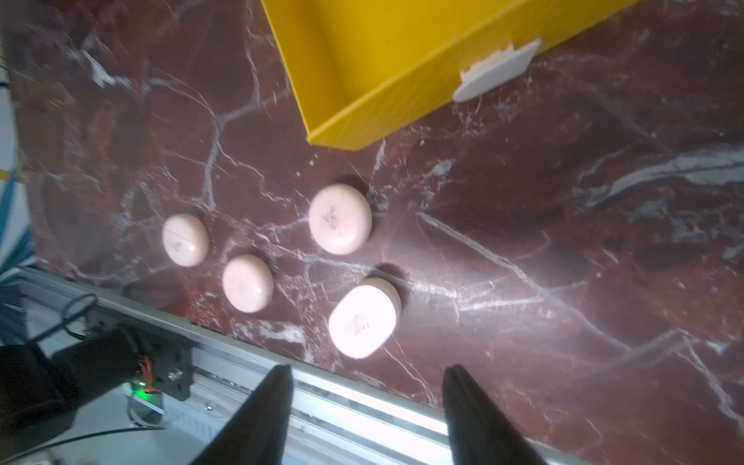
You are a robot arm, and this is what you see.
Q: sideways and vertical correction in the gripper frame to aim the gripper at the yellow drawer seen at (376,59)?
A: 0.006 m to the right, 0.105 m up
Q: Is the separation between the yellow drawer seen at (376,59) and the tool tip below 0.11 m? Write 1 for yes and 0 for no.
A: 0
